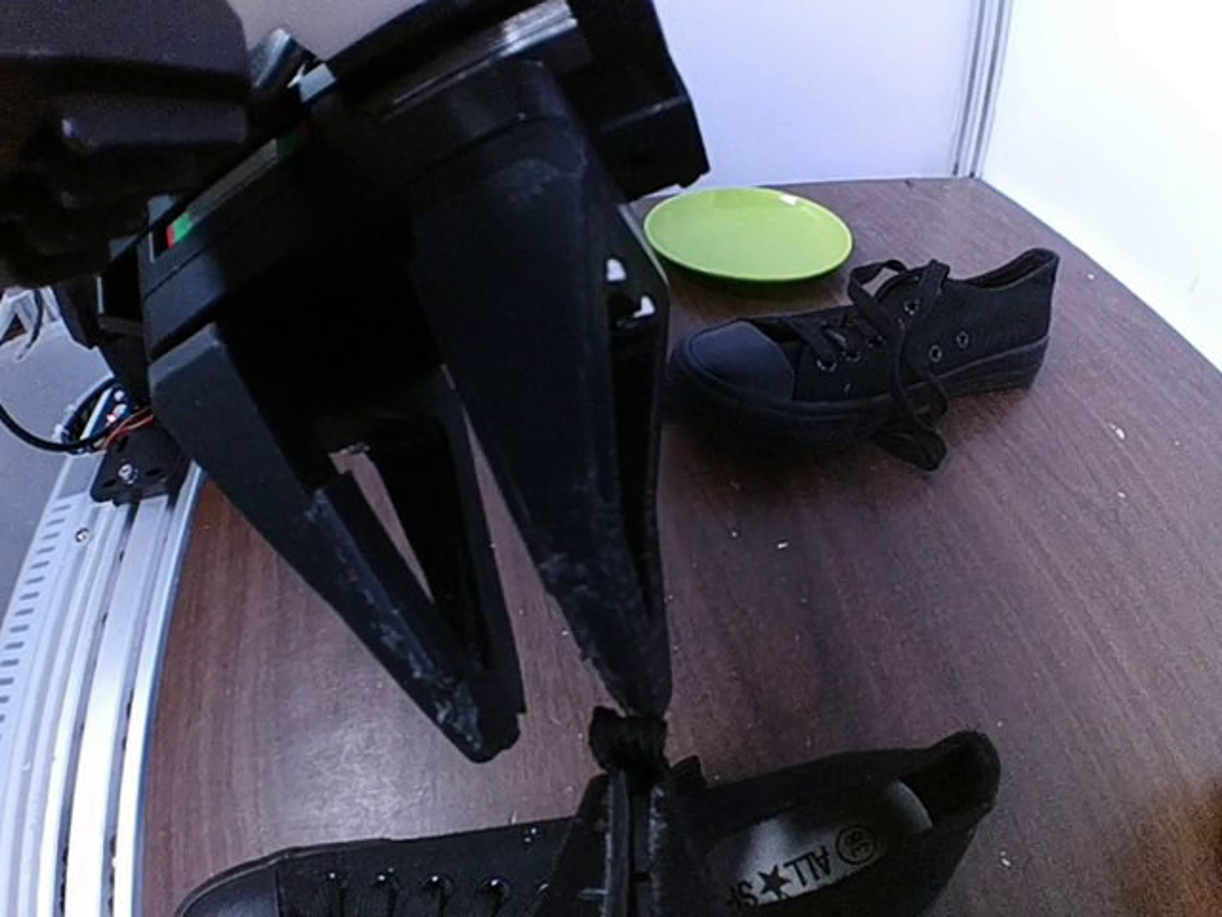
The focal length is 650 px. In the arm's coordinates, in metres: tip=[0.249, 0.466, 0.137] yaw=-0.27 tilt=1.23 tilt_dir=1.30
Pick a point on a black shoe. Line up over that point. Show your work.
Black shoe: pixel (871, 367)
Going straight down, the gripper lands at: (641, 899)
Gap right in the picture ≈ 0.116 m
Gap up in the picture ≈ 0.207 m
Picture right, in the arm's axes = (cos(yaw), sin(yaw)) = (cos(-0.27), sin(-0.27)) = (0.964, -0.267)
Picture up, in the arm's axes = (-sin(yaw), cos(yaw)) = (0.267, 0.964)
Move = gap right × picture right + gap up × picture up = 0.116 × (0.964, -0.267) + 0.207 × (0.267, 0.964) = (0.167, 0.169) m
Goal = tip + move = (0.249, 0.466) + (0.167, 0.169) = (0.416, 0.635) m
Length of the move = √(0.167² + 0.169²) = 0.238 m
Already lined up (within 0.02 m)? 0.238 ≥ 0.02, so no
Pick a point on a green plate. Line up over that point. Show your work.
Green plate: pixel (736, 234)
Going straight down, the gripper lands at: (641, 899)
Gap right in the picture ≈ 0.084 m
Gap up in the picture ≈ 0.414 m
Picture right, in the arm's axes = (cos(yaw), sin(yaw)) = (cos(-0.27), sin(-0.27)) = (0.964, -0.267)
Picture up, in the arm's axes = (-sin(yaw), cos(yaw)) = (0.267, 0.964)
Move = gap right × picture right + gap up × picture up = 0.084 × (0.964, -0.267) + 0.414 × (0.267, 0.964) = (0.192, 0.377) m
Goal = tip + move = (0.249, 0.466) + (0.192, 0.377) = (0.441, 0.843) m
Length of the move = √(0.192² + 0.377²) = 0.423 m
Already lined up (within 0.02 m)? 0.423 ≥ 0.02, so no
